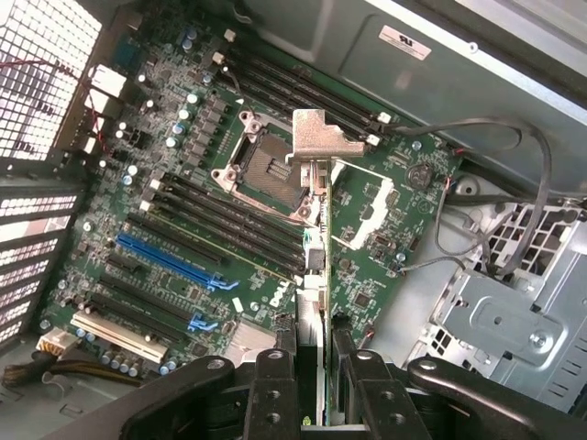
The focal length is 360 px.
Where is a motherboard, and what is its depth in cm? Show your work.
Position in the image: (186, 263)
Endpoints: (151, 371), (304, 64)
Apparent span = √((304 - 151)² + (371 - 64)²) = 343 px
Real span ≈ 30.9 cm
Depth = focal length · real span / apparent span = 360 · 30.9 / 343 = 32.4 cm
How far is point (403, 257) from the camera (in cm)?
32.8
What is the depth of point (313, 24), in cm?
24.4
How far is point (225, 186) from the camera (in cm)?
31.7
